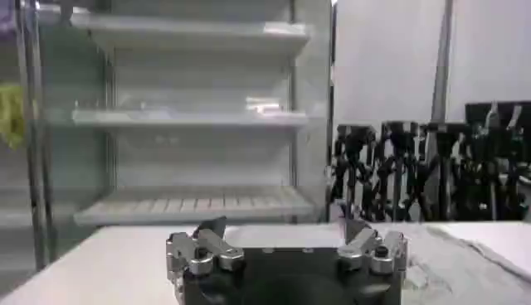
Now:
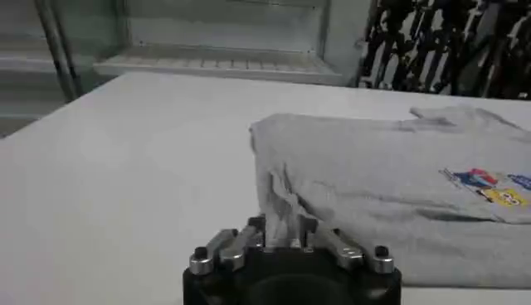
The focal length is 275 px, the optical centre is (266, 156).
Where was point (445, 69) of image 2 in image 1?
[408, 186]
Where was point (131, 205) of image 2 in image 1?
out of view
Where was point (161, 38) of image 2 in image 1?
[144, 181]
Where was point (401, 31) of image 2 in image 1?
[360, 160]
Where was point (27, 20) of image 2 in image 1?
[20, 175]
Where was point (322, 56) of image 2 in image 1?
[295, 185]
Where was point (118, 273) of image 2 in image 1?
out of view
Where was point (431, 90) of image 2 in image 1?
[401, 207]
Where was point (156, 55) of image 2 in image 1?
[138, 198]
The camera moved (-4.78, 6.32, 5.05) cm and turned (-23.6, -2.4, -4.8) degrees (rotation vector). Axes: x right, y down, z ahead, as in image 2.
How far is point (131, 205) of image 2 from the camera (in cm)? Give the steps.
In image 1: out of view, so can't triangulate
Depth by eye ≈ 28.1 cm
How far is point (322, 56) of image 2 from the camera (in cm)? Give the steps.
In image 1: (295, 185)
Lens distortion: small
Without the rotation = (295, 185) rotated by (23.6, 2.4, 4.8) degrees = (311, 72)
Shift in y = 72 - 56 = 16 px
Pixels from centre = 72 - 156 = -84 px
Depth = (focal length · move down - pixels from centre · move ahead) / shift = (275 · 6.32 - (-84) · 5.05) / 16 = (1738 - (-424.2)) / 16 = 2162.2 / 16 = 135.1 cm
